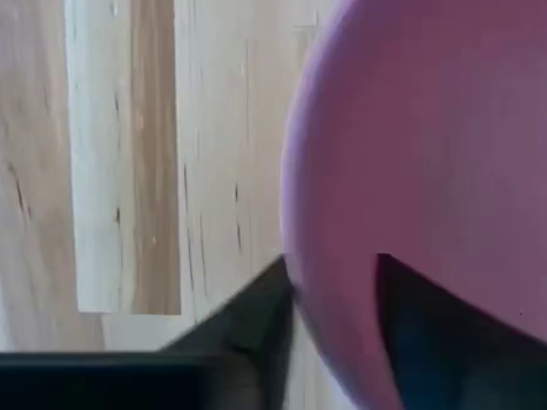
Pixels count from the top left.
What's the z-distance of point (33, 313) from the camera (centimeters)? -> roughly 17.4 centimeters
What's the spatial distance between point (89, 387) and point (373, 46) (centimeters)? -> roughly 9.6 centimeters
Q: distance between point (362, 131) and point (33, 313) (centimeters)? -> roughly 15.5 centimeters
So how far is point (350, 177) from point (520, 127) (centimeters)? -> roughly 6.4 centimeters
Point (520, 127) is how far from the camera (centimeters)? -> roughly 12.3 centimeters
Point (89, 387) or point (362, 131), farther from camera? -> point (362, 131)
